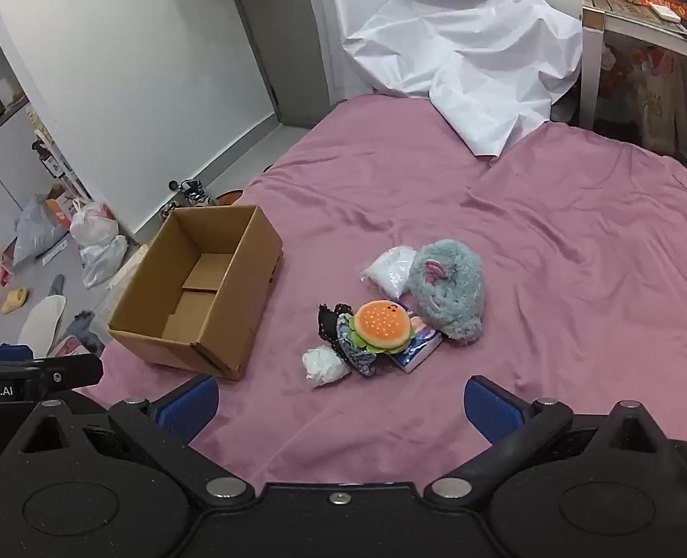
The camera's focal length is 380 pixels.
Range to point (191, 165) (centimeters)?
approx. 148.2cm
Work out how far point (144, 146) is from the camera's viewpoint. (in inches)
approx. 50.4in
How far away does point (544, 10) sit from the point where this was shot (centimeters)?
approx. 55.7cm
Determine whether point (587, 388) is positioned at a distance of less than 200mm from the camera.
no
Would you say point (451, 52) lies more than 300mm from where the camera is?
yes
